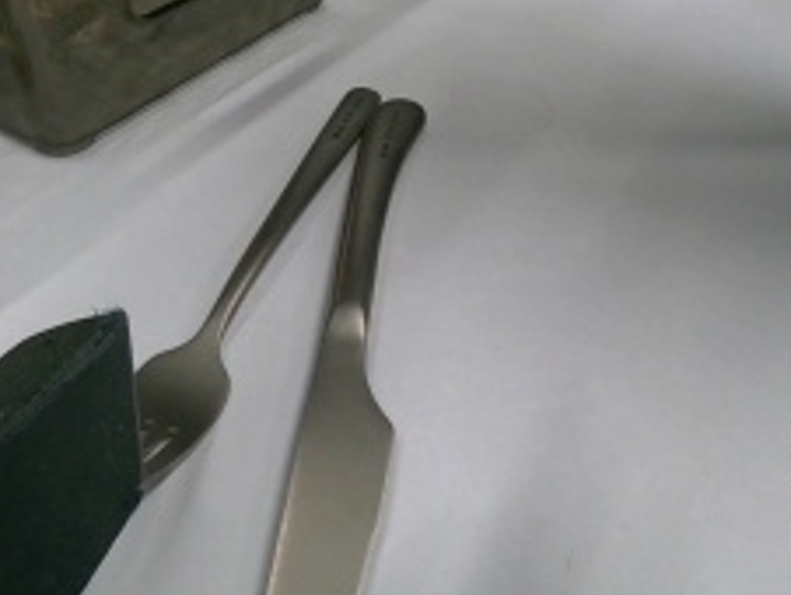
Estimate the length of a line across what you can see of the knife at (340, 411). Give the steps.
Actual span ≈ 1.9 cm
Opposite edges: (307, 404), (386, 421)
Span in the image = sqrt((386 - 307)^2 + (421 - 404)^2) = 81 px
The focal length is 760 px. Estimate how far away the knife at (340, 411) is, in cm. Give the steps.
Depth = focal length * actual span / span in the image = 760 * 1.9 / 81 = 17.8 cm
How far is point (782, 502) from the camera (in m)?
0.179
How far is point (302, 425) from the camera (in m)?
0.175
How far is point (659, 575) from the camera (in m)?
0.163
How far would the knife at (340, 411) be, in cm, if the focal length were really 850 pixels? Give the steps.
Depth = focal length * actual span / span in the image = 850 * 1.9 / 81 = 19.9 cm
